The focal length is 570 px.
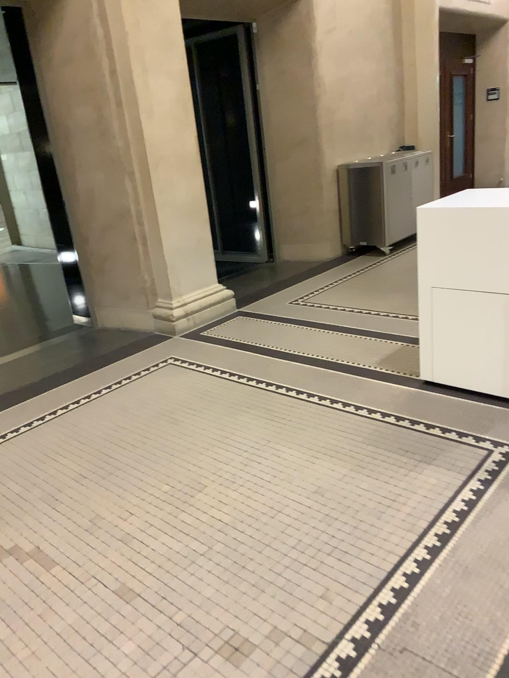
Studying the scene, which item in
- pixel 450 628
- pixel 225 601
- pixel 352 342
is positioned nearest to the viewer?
pixel 450 628

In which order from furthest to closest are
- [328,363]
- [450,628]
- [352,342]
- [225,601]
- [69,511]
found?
[352,342], [328,363], [69,511], [225,601], [450,628]

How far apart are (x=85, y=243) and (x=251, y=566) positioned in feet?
11.1

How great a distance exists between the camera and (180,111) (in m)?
4.33

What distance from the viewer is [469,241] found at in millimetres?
2744

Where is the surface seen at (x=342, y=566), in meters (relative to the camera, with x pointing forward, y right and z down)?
(1.96, 0.31, 0.81)

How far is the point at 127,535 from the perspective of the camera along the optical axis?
2256 millimetres

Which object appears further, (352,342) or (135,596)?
(352,342)

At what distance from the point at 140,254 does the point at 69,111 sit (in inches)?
47.2

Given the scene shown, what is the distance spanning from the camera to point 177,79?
13.9 ft

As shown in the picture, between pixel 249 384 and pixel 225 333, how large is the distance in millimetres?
976

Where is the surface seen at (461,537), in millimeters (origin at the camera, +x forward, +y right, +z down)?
(2020, 743, 737)

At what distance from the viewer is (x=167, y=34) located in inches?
160

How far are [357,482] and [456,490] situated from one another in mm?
393

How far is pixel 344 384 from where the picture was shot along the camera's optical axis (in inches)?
131

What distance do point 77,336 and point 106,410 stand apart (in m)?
1.61

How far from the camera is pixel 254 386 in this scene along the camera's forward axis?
3449 millimetres

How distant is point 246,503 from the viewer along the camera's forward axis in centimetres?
236

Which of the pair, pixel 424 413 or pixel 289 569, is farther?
pixel 424 413

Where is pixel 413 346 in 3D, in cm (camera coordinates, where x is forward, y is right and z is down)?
(376, 106, 10)

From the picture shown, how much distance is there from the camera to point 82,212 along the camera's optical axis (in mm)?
4582

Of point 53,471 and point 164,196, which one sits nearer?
point 53,471

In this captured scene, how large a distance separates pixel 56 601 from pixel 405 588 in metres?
1.19
